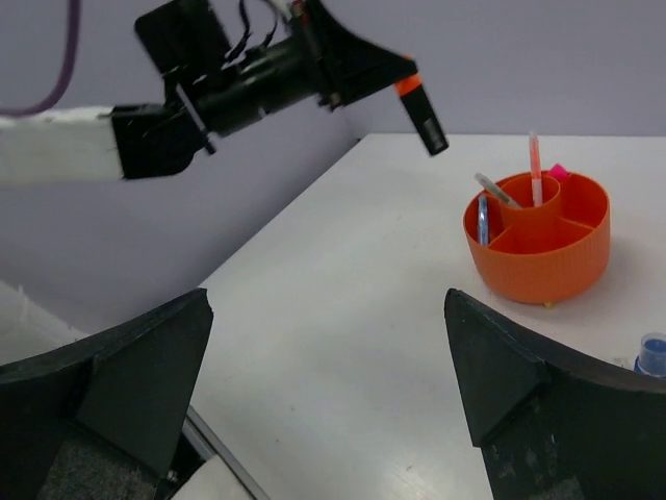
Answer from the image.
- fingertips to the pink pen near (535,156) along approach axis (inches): 10.9
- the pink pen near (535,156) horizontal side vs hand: right
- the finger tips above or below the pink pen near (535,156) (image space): below
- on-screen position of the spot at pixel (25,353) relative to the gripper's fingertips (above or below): below
